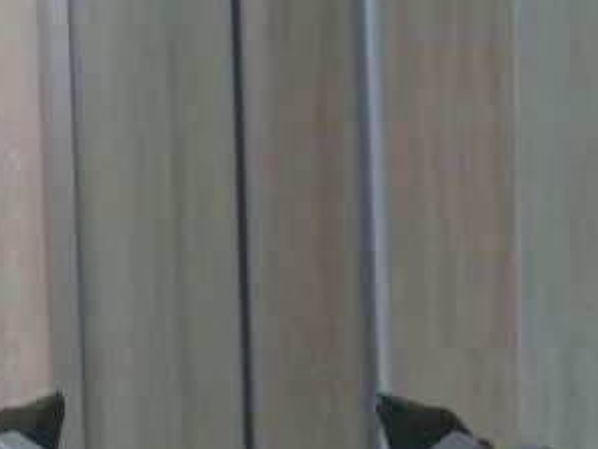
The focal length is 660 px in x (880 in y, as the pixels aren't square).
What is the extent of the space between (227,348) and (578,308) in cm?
63.8

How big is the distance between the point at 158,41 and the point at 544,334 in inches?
31.48

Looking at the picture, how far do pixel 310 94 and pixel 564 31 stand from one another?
480 millimetres

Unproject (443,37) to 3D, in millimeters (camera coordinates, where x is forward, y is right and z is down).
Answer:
(1165, 239, -241)

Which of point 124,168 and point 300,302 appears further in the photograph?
point 300,302

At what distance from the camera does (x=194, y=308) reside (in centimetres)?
86.8

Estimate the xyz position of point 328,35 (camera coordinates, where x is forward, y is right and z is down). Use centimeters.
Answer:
(101.7, 4.1, -21.8)

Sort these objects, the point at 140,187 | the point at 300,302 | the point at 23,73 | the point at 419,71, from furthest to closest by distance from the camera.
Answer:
the point at 419,71 > the point at 300,302 > the point at 140,187 > the point at 23,73

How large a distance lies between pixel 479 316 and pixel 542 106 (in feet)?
0.973

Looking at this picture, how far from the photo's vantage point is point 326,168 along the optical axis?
1024 millimetres

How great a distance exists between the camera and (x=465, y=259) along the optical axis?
3.974ft

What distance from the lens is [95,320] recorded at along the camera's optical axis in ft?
2.589

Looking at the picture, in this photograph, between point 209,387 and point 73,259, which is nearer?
point 73,259

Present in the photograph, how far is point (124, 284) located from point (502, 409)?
2.518ft

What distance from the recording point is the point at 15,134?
0.739 metres

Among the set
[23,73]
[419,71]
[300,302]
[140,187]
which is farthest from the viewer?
[419,71]

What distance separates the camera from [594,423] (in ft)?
3.858

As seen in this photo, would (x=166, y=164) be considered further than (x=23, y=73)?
Yes

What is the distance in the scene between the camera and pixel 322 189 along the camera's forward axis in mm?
1022

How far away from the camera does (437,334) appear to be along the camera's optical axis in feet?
3.864

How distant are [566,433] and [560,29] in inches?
20.25

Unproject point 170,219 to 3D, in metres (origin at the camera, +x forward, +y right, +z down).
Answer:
(0.847, -0.169, -0.006)

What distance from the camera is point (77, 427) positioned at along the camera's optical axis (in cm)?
76.0
